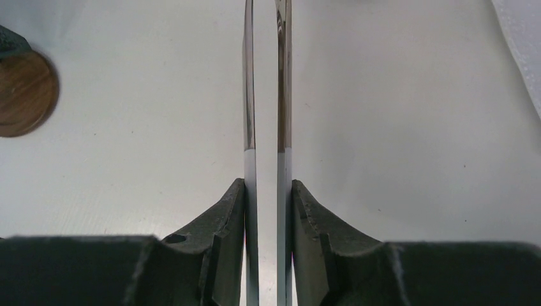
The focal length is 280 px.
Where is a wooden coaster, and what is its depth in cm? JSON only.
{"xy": [29, 78], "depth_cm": 26.7}
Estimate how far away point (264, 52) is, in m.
0.255
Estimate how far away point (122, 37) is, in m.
0.267
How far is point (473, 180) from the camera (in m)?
0.233
